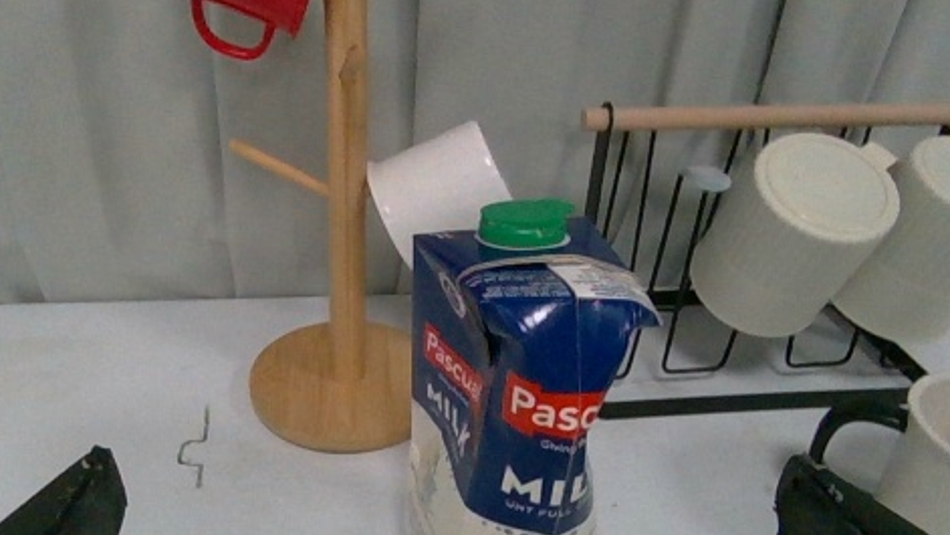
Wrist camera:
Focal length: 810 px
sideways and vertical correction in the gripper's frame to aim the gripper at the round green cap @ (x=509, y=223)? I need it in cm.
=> 4.2 cm right / 4.7 cm down
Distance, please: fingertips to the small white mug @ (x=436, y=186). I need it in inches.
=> about 13.1 in
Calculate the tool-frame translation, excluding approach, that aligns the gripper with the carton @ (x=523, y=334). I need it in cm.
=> 4.0 cm right / 6.0 cm down
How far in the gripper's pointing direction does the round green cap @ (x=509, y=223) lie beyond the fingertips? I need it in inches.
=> about 6.7 in
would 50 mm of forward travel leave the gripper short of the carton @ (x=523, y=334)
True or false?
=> true
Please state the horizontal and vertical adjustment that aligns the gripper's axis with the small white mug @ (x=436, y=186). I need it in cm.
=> 3.2 cm right / 9.5 cm down
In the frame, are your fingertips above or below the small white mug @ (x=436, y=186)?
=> below
